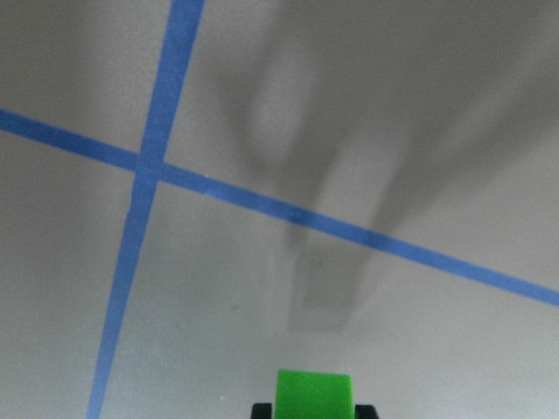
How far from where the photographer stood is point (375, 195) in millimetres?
179

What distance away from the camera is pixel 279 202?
18.3 centimetres

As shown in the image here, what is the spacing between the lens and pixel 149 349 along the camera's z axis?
10.25 inches

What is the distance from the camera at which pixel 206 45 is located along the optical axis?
140mm

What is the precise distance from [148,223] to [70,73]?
0.074m

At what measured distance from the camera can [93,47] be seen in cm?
14.1

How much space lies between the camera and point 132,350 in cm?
26.1

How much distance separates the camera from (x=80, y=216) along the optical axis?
0.191 m

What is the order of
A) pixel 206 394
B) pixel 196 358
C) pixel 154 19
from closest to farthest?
pixel 154 19 → pixel 196 358 → pixel 206 394

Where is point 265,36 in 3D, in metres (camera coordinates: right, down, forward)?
(-0.005, -0.059, 0.137)

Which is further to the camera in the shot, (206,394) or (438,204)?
(206,394)

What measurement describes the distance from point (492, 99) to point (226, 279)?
0.150 m

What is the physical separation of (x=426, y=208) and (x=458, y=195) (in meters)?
0.014

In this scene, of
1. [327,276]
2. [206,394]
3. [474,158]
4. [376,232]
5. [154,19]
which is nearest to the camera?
[154,19]

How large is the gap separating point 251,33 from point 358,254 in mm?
117

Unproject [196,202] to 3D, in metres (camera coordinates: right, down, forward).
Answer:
(-0.038, -0.003, 0.184)

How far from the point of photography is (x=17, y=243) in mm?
203

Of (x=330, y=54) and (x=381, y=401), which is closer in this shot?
(x=330, y=54)

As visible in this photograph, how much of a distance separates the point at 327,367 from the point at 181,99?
198mm

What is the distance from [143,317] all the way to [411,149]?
17.8 cm

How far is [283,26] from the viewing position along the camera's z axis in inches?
5.32

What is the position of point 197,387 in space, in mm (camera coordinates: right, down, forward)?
(-58, 127, 285)

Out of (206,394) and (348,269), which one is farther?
(206,394)
